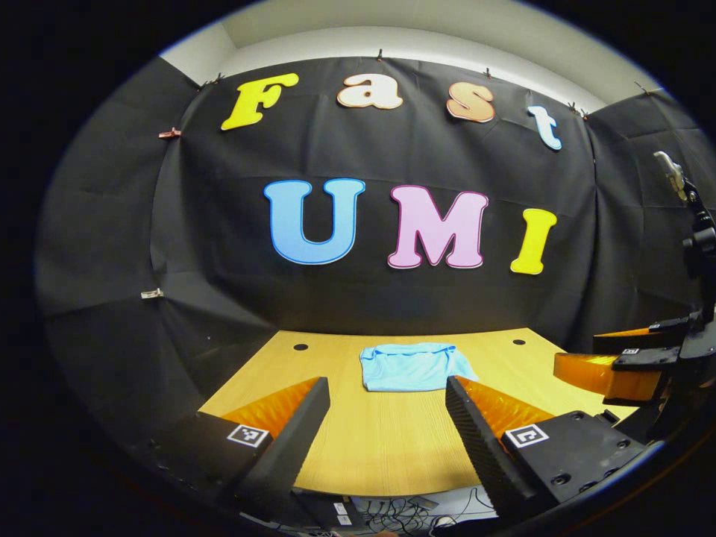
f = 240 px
sensor-to-spot at (397, 331) distance: 0.890m
camera-to-spot at (426, 327) distance: 0.873m
the spot at (206, 374) depth (from camera): 0.672m
